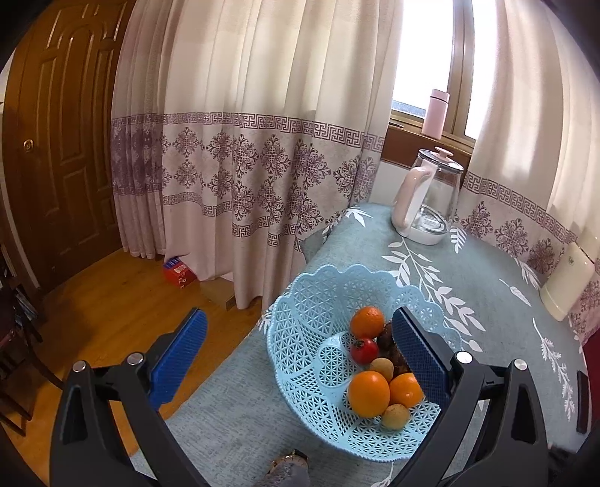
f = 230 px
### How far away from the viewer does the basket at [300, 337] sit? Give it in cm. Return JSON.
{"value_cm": 21.5}

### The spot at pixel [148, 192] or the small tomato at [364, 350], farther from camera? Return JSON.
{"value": "spot at pixel [148, 192]"}

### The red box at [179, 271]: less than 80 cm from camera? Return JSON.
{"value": false}

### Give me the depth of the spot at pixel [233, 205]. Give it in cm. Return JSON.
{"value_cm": 81.5}

